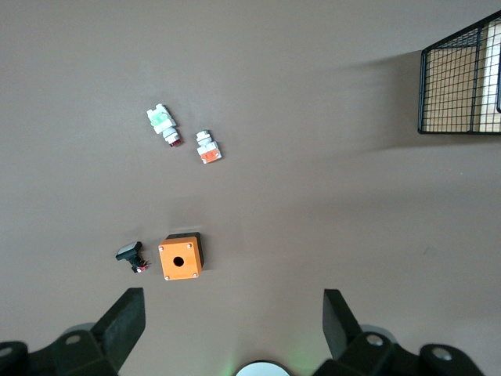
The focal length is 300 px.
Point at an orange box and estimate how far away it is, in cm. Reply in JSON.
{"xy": [182, 254], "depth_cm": 60.8}
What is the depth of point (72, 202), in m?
0.659
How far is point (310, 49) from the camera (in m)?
0.579
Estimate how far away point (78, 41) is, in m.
0.591
